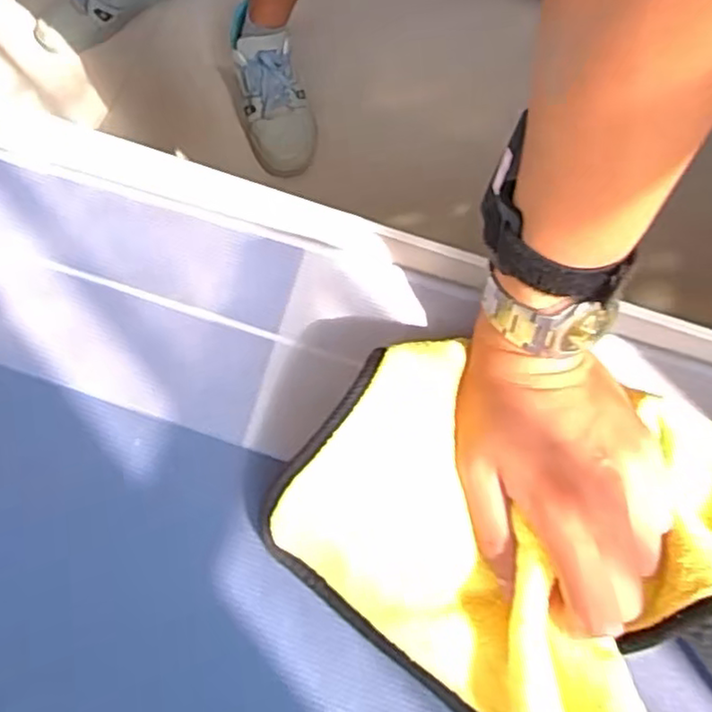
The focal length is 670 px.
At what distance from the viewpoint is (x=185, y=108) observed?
103.1 cm

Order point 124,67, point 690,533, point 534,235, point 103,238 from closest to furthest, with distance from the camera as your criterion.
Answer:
point 534,235 → point 690,533 → point 103,238 → point 124,67

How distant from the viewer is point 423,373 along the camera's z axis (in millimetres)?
353

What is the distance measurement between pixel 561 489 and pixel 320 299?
0.525ft

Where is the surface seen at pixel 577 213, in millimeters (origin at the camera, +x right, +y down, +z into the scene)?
(85, -56, 256)

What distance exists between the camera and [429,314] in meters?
0.40

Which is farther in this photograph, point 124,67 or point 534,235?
point 124,67

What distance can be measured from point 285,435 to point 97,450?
4.01 inches

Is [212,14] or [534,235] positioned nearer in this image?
[534,235]

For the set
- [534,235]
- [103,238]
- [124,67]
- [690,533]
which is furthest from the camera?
[124,67]

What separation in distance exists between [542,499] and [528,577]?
37 millimetres

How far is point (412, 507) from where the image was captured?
36.2 centimetres

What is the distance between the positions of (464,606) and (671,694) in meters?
0.10

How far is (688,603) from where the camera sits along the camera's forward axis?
1.125 feet

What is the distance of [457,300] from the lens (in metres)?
0.40

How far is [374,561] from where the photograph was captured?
1.189ft

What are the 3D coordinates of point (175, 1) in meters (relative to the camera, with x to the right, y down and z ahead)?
(-0.336, -0.654, 1.111)

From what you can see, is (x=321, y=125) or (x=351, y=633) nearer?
(x=351, y=633)

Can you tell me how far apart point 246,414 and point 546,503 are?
0.16 metres

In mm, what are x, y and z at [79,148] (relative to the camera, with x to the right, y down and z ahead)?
(-179, -134, 404)

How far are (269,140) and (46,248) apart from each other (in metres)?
0.65

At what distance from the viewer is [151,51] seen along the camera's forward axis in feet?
3.53

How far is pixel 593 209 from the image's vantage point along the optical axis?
0.25 meters
